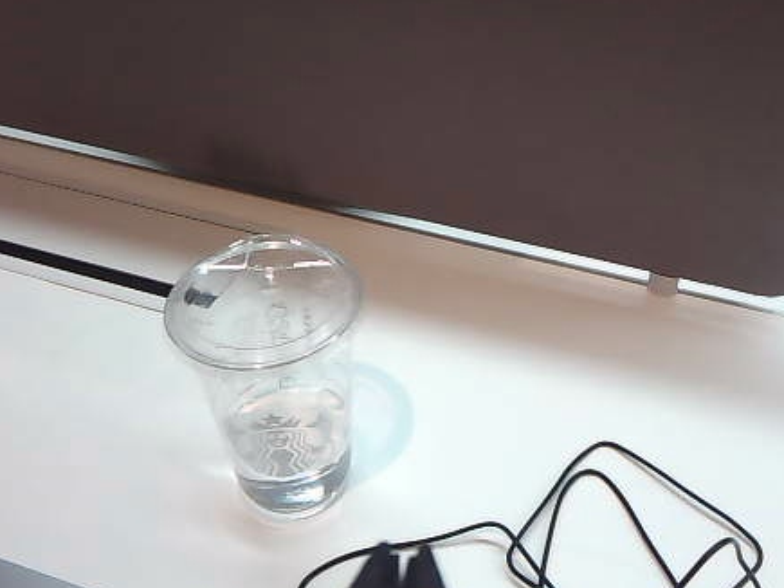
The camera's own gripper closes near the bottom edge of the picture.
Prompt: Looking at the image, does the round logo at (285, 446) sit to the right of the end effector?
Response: Nope.

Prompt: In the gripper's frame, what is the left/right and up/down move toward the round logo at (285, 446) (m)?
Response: 0.100 metres to the left, then 0.226 metres down.

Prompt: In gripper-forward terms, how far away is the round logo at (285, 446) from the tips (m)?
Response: 0.251 metres.

